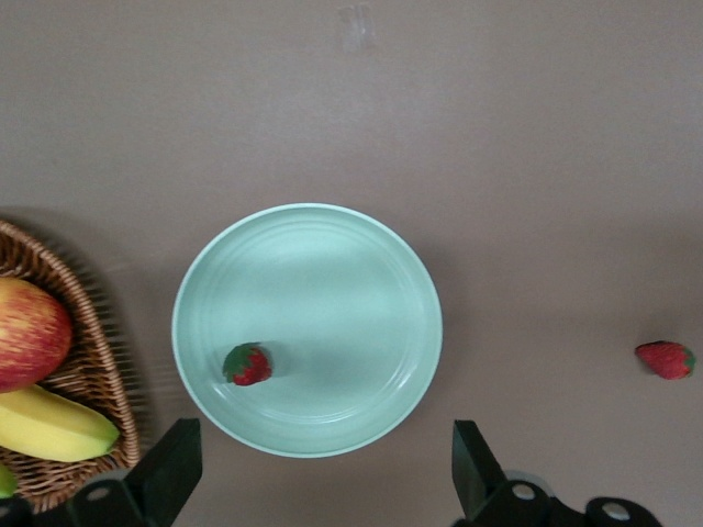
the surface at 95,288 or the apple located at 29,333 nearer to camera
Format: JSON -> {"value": "apple located at 29,333"}
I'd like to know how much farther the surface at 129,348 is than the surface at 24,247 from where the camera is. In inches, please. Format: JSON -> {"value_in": 2.1}
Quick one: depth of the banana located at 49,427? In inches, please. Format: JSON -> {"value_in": 11.4}
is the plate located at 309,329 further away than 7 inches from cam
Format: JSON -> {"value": true}
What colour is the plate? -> The plate is a pale mint or aqua green.
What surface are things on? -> They are on a plain, greyish-beige flat surface.
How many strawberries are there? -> Two strawberries
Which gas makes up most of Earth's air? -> Nitrogen
